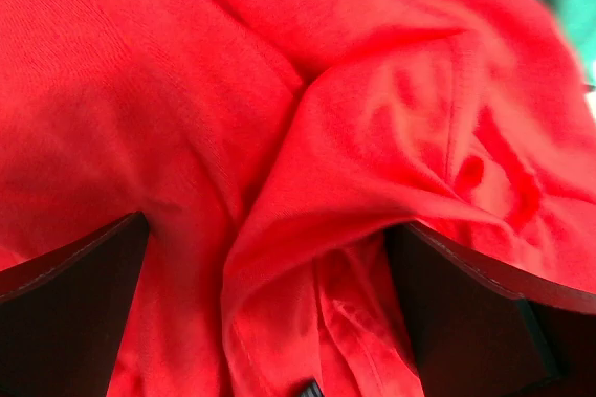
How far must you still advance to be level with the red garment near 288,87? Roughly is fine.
2 cm
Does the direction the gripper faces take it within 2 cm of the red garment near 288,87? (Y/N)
N
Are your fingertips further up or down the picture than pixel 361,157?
down
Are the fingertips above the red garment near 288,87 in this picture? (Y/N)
N
